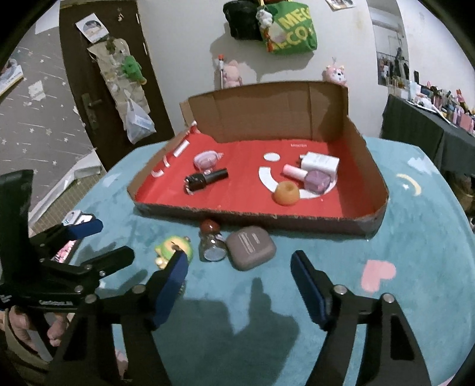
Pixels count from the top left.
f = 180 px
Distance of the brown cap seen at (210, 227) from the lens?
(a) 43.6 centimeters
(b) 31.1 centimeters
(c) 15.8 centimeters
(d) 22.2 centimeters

(d)

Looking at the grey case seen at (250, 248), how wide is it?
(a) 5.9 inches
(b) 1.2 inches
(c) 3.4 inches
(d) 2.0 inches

(d)

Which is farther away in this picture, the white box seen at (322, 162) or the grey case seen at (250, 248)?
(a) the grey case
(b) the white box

(b)

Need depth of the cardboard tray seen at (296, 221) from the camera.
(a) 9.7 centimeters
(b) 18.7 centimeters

(b)

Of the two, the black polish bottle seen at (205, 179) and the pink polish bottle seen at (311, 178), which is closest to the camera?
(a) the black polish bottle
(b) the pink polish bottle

(b)

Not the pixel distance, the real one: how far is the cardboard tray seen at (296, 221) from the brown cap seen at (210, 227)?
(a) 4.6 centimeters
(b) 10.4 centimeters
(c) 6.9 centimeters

(b)

